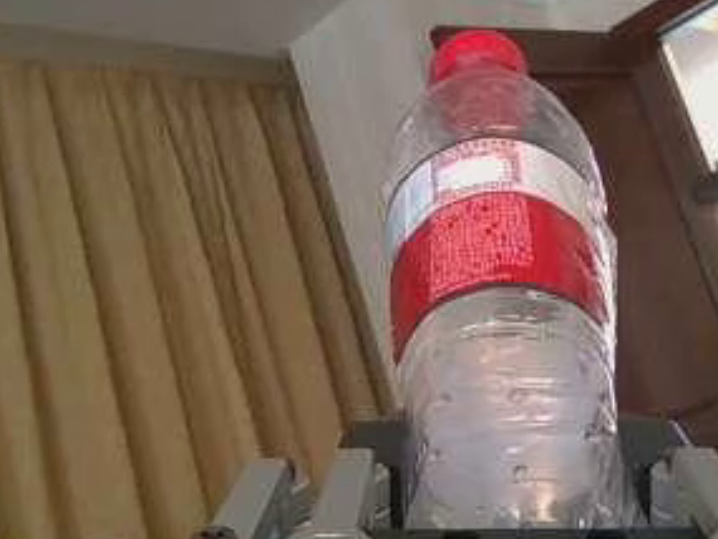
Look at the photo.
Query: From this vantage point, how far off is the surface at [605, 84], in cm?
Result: 260.9 centimeters
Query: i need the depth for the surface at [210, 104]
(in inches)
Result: 122.7 inches
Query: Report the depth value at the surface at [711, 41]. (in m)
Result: 2.698 meters
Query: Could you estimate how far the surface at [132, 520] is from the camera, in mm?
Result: 2463 millimeters
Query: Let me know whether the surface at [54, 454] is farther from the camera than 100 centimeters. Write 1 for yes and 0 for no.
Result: 1
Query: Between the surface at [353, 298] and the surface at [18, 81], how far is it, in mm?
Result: 1146 millimeters
